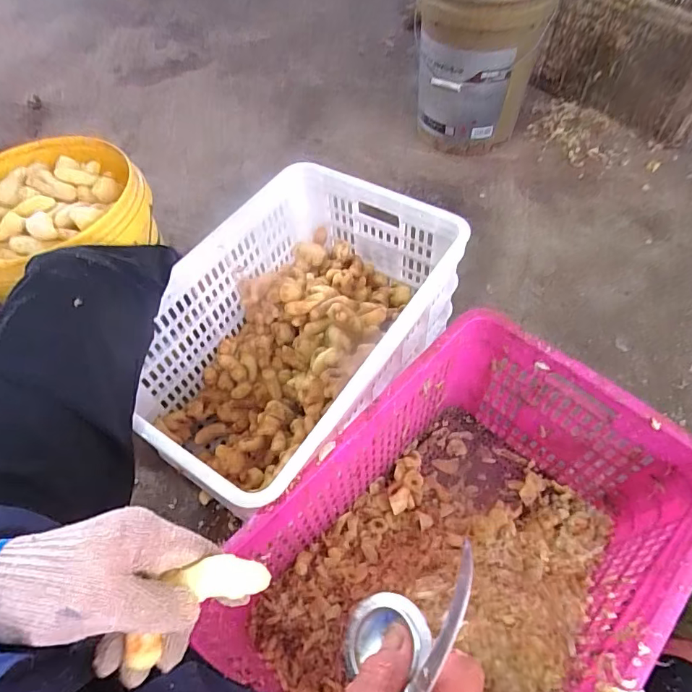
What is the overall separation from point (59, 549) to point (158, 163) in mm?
1311

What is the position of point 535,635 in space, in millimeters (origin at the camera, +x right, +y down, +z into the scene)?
(209, 319, 508)

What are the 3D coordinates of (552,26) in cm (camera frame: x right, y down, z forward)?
(57.1, -88.6, 127.3)

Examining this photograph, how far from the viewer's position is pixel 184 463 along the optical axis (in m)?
0.51

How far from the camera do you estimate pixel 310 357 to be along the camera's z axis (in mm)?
752

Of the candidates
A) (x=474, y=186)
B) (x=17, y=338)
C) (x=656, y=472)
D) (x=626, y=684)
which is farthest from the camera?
(x=474, y=186)

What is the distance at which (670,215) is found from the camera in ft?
3.44

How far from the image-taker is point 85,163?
0.78 metres

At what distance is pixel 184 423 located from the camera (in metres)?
0.81

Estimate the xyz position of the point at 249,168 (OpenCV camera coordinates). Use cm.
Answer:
(-26.7, -49.3, 127.7)

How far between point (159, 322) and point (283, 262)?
11.35 inches

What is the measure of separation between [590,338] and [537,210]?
0.37m

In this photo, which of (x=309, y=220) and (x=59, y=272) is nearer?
(x=59, y=272)

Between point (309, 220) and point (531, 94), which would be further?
point (531, 94)

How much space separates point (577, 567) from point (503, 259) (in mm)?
620

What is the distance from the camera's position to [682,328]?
88.2 centimetres

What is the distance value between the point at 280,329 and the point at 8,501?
18.42 inches

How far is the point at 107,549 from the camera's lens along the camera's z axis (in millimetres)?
300

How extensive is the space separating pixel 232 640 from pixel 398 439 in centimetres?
33.2

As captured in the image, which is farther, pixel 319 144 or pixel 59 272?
pixel 319 144

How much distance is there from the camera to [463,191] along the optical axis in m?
1.15

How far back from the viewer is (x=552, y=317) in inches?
36.19

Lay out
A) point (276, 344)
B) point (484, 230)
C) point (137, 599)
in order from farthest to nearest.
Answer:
point (484, 230) → point (276, 344) → point (137, 599)
